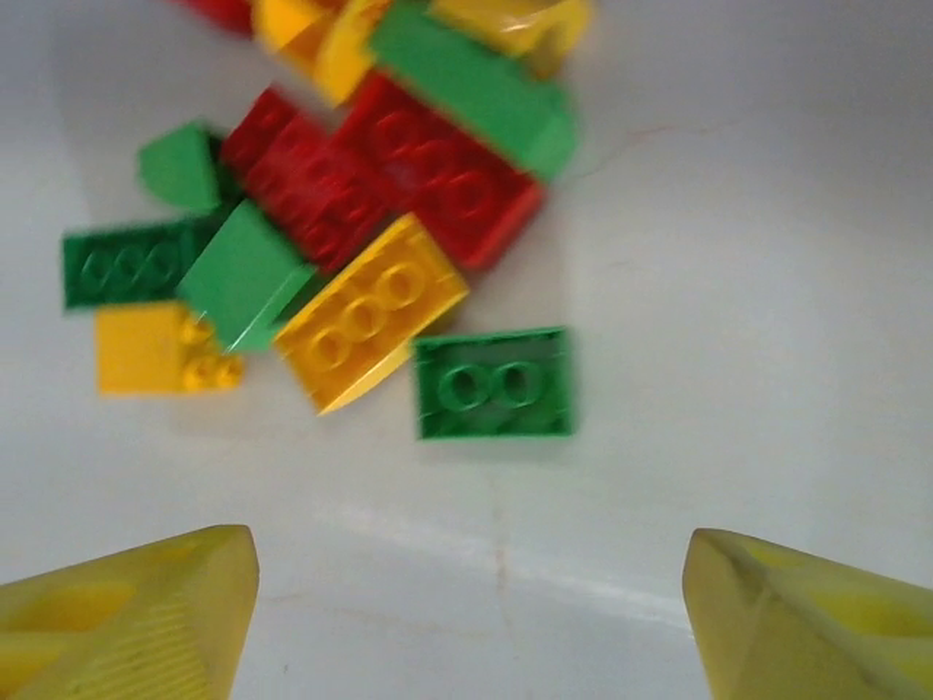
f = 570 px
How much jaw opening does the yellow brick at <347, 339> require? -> 3.5 cm
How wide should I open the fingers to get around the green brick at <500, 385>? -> 3.0 cm
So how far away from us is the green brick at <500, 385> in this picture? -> 16.9 cm
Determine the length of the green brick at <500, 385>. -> 4.6 cm
